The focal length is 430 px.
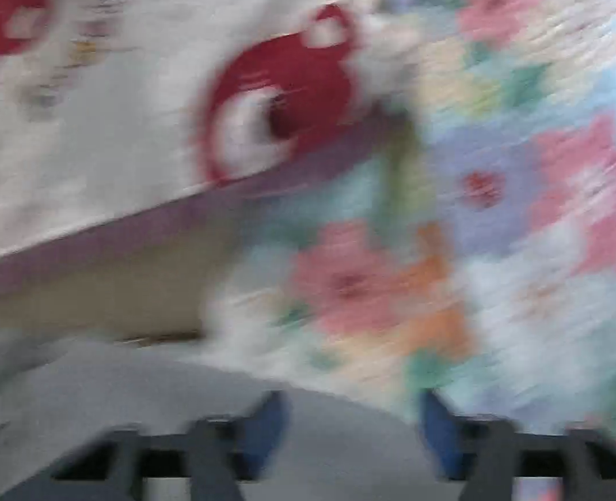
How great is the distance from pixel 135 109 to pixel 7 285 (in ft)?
0.91

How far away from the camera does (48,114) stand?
42.4cm

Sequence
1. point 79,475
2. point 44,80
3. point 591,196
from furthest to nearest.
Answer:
point 44,80
point 591,196
point 79,475

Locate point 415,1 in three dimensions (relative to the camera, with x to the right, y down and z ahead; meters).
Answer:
(0.127, -0.325, 0.472)

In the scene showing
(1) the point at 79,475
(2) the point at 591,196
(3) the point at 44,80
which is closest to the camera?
(1) the point at 79,475

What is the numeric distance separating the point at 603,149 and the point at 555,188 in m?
0.07

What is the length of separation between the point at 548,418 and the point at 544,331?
0.282 ft

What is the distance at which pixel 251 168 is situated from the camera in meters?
0.48

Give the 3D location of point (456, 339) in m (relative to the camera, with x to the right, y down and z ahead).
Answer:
(0.166, 0.099, 0.451)

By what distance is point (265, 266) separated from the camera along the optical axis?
542 mm

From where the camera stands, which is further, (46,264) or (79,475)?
(46,264)

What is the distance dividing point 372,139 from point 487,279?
21.8cm

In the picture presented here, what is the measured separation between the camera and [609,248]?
303mm

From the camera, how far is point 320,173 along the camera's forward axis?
505 millimetres

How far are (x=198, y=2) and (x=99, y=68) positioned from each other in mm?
137

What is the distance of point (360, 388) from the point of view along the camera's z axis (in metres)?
0.48

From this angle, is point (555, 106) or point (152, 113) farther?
point (152, 113)

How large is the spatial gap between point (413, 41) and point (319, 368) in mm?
408

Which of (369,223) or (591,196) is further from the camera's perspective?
(369,223)

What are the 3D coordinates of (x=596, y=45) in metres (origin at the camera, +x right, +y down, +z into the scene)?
(0.265, -0.208, 0.306)

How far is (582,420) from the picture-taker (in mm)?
303

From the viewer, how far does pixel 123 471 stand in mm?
69

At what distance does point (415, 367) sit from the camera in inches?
18.92
